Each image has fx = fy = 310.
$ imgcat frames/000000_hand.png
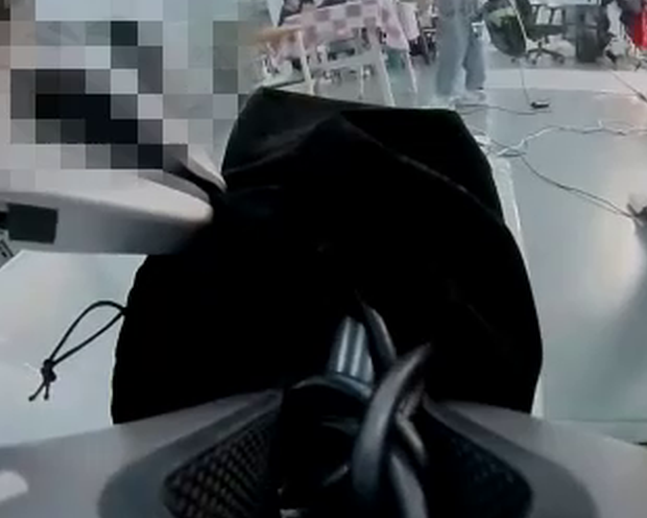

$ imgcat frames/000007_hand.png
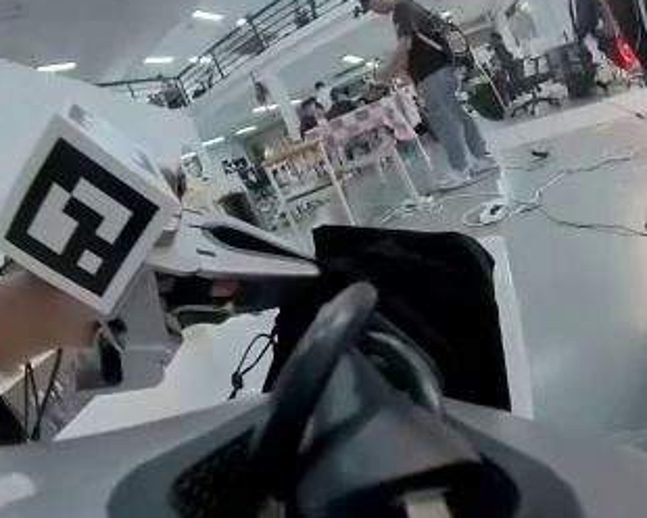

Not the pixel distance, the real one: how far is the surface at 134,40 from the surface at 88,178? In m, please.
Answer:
Best guess: 8.550 m.
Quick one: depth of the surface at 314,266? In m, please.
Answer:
It's 0.242 m away.
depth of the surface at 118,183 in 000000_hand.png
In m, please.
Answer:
0.089 m.
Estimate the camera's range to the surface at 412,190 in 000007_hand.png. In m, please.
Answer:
1.918 m or so.
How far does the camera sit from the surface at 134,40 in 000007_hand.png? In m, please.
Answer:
Close to 5.728 m.
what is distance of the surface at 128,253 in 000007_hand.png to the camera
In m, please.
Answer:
It's about 0.134 m away.
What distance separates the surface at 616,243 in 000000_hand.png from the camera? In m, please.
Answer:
Looks like 0.743 m.
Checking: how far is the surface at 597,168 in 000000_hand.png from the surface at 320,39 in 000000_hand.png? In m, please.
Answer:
Close to 1.502 m.
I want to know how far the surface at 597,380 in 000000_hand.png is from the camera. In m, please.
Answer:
Depth: 0.513 m.
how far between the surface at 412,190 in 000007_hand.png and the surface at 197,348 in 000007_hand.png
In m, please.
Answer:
Close to 1.699 m.
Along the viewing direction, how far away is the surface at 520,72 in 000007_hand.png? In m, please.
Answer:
The surface at 520,72 in 000007_hand.png sits about 3.242 m away.
